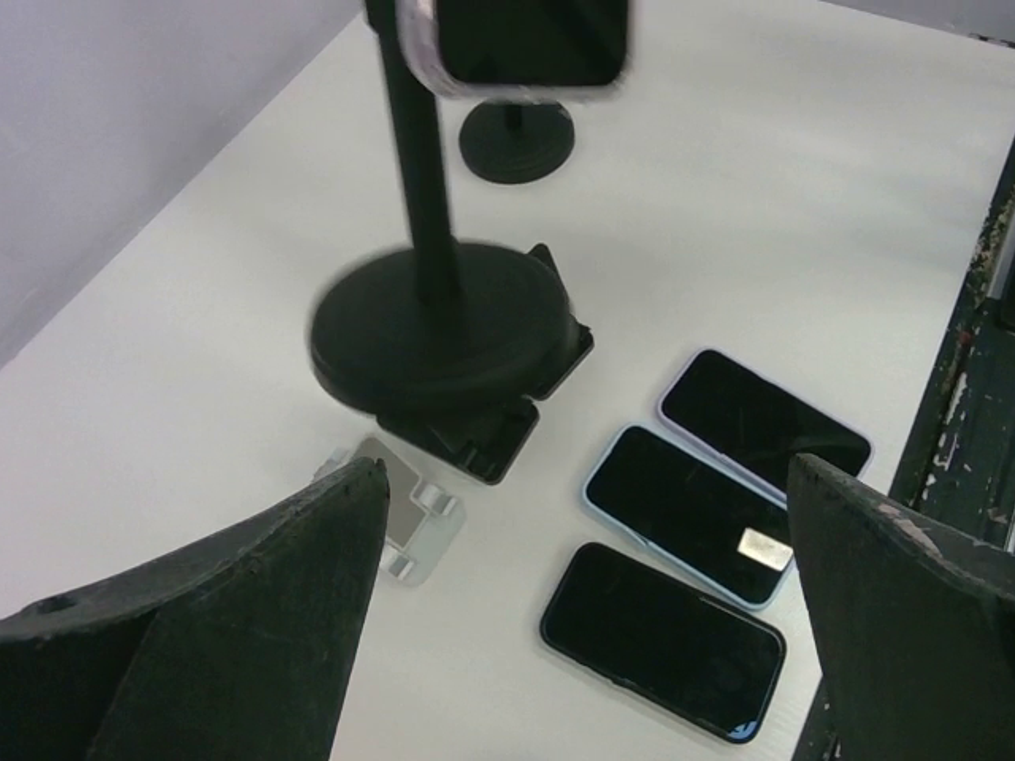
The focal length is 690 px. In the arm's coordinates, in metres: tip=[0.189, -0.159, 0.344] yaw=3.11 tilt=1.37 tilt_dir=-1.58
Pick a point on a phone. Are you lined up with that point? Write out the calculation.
Phone: pixel (630, 622)
Where the gripper would land if it went straight down: (637, 650)
Error right in the picture ≈ -0.005 m
Error up in the picture ≈ 0.017 m
Picture right, in the arm's axes = (cos(yaw), sin(yaw)) = (cos(3.11), sin(3.11)) = (-1.000, 0.032)
Picture up, in the arm's axes = (-sin(yaw), cos(yaw)) = (-0.032, -1.000)
Move = error right × picture right + error up × picture up = -0.005 × (-1.000, 0.032) + 0.017 × (-0.032, -1.000) = (0.004, -0.017) m
Goal = tip + move = (0.189, -0.159) + (0.004, -0.017) = (0.193, -0.176) m
Length of the move = √(0.004² + (-0.017)²) = 0.017 m
Lined up (within 0.02 m)? 0.017 < 0.02, so yes
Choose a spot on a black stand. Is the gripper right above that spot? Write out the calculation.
Black stand: pixel (449, 336)
Where the gripper would land if it went straight down: (637, 650)
Error right in the picture ≈ -0.064 m
Error up in the picture ≈ 0.092 m
Picture right, in the arm's axes = (cos(yaw), sin(yaw)) = (cos(3.11), sin(3.11)) = (-1.000, 0.032)
Picture up, in the arm's axes = (-sin(yaw), cos(yaw)) = (-0.032, -1.000)
Move = error right × picture right + error up × picture up = -0.064 × (-1.000, 0.032) + 0.092 × (-0.032, -1.000) = (0.061, -0.094) m
Goal = tip + move = (0.189, -0.159) + (0.061, -0.094) = (0.250, -0.253) m
Length of the move = √(0.061² + (-0.094)²) = 0.112 m
Lined up (within 0.02 m)? 0.112 ≥ 0.02, so no
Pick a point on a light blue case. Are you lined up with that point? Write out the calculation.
Light blue case: pixel (608, 519)
Where the gripper would land if it went straight down: (637, 650)
Error right in the picture ≈ -0.018 m
Error up in the picture ≈ 0.086 m
Picture right, in the arm's axes = (cos(yaw), sin(yaw)) = (cos(3.11), sin(3.11)) = (-1.000, 0.032)
Picture up, in the arm's axes = (-sin(yaw), cos(yaw)) = (-0.032, -1.000)
Move = error right × picture right + error up × picture up = -0.018 × (-1.000, 0.032) + 0.086 × (-0.032, -1.000) = (0.015, -0.087) m
Goal = tip + move = (0.189, -0.159) + (0.015, -0.087) = (0.204, -0.246) m
Length of the move = √(0.015² + (-0.087)²) = 0.088 m
Lined up (within 0.02 m)? 0.088 ≥ 0.02, so no
